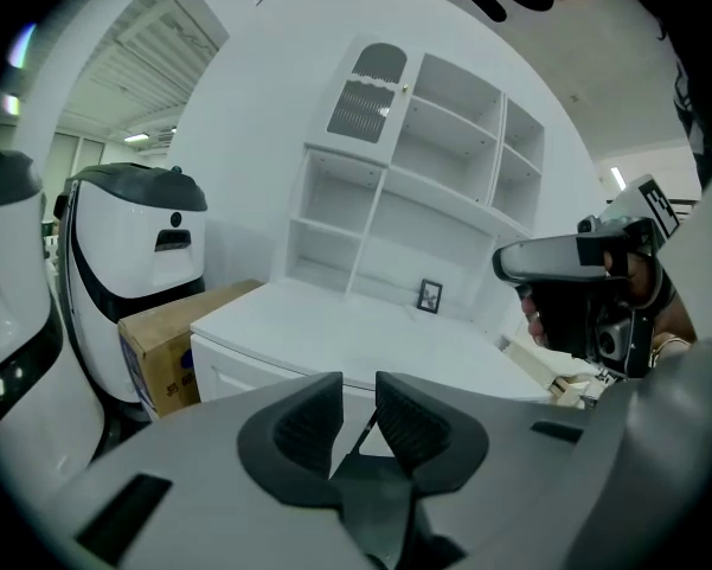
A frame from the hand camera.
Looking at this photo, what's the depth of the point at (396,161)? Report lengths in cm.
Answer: Around 76.7cm.
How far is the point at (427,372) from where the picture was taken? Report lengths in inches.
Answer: 15.2in from the camera.
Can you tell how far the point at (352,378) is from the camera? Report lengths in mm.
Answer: About 308mm.
